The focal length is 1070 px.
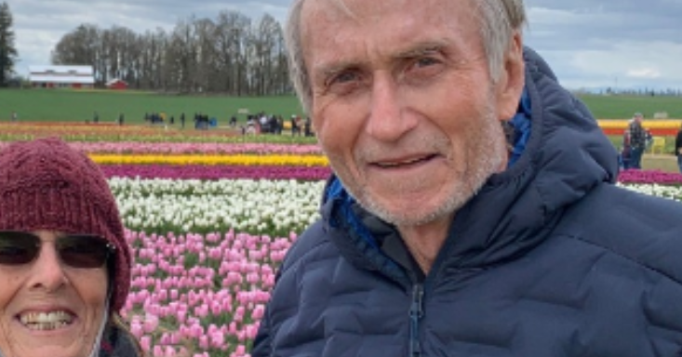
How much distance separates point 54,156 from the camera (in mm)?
2446

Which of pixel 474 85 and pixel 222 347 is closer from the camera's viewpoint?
pixel 474 85

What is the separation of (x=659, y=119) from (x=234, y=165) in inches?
1934

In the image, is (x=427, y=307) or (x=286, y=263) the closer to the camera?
(x=427, y=307)

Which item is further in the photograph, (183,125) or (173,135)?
(183,125)

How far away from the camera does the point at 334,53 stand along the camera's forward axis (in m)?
2.18

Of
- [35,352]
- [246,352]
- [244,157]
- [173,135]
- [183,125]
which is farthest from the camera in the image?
[183,125]

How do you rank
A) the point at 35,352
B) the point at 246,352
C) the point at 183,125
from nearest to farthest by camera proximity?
the point at 35,352 → the point at 246,352 → the point at 183,125

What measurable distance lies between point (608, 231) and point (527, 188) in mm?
178

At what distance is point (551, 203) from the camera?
83.0 inches

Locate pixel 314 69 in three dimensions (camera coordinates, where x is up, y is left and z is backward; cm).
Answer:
(23, 5, -224)

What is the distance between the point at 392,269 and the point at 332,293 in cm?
19

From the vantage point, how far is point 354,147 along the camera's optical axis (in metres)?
2.27

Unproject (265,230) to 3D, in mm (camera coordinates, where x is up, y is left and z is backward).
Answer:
(-592, 865, -12219)

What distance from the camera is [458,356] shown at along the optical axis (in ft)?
6.97

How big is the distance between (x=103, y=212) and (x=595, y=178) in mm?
1130

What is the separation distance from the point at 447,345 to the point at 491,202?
11.8 inches

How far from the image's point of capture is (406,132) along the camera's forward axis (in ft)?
7.16

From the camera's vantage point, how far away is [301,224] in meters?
12.5

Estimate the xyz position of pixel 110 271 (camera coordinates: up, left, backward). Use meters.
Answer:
(-0.23, 0.57, -2.61)

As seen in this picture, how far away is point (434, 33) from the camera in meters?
2.13

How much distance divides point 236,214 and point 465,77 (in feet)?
35.5

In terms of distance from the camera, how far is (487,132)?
220 centimetres
